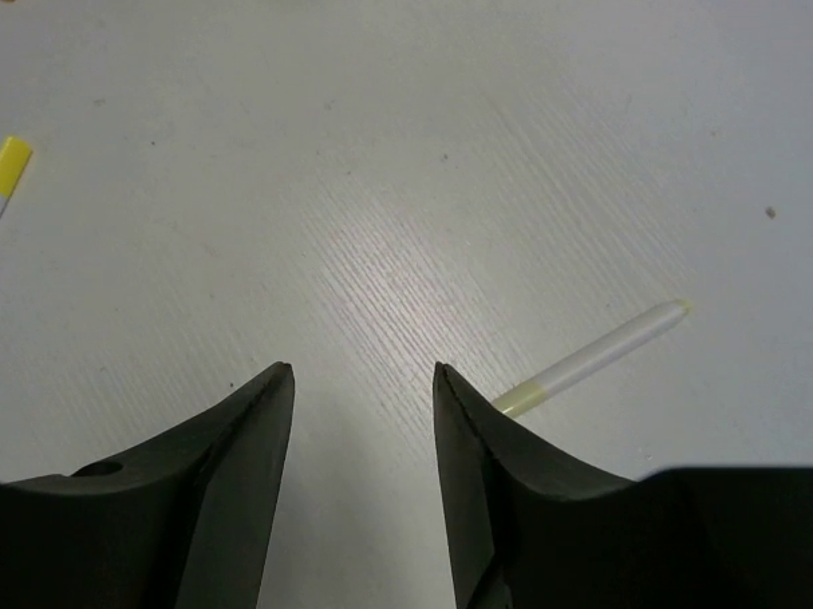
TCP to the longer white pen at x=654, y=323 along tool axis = 91 mm
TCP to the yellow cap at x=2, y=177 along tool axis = 137 mm
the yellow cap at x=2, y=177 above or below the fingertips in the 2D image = above
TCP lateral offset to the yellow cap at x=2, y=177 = left by 187 mm
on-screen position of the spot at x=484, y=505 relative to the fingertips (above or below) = below
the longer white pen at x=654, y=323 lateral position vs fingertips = right by 148 mm
